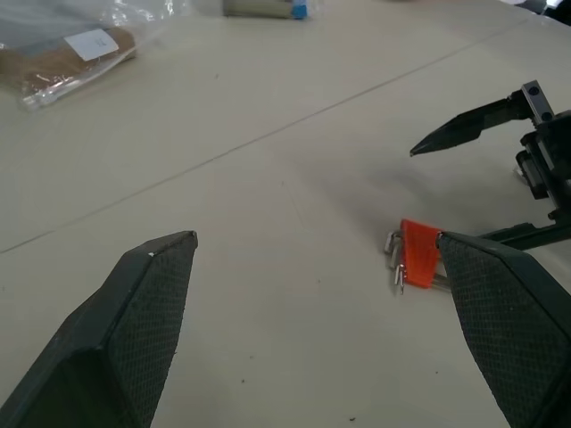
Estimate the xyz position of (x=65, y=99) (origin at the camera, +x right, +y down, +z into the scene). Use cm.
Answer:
(-21.9, -11.4, 34.2)

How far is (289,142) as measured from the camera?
0.315 m

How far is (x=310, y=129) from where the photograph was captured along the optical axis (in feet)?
1.078

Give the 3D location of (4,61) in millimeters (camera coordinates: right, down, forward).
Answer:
(-282, -153, 344)

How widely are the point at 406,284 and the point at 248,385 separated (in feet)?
0.383

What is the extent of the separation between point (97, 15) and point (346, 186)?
35.3 centimetres

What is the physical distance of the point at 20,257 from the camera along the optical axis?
0.728ft

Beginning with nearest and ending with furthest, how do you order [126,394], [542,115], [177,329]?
1. [126,394]
2. [177,329]
3. [542,115]

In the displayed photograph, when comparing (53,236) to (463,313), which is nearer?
(463,313)

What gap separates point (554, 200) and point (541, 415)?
0.610 feet

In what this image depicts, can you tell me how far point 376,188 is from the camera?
279 millimetres

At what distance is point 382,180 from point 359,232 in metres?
0.059

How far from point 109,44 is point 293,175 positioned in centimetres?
28.0

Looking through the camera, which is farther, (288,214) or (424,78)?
(424,78)

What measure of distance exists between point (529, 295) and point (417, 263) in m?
0.170

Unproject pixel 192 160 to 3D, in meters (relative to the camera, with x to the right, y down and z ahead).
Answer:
(-0.079, -0.046, 0.294)

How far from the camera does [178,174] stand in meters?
0.282

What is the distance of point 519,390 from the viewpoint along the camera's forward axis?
0.219ft

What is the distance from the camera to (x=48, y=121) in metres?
0.317

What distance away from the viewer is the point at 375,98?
37.0cm

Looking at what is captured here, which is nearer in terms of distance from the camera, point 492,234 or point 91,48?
point 492,234

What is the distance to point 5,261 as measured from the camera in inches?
8.63

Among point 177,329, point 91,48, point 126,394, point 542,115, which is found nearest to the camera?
point 126,394
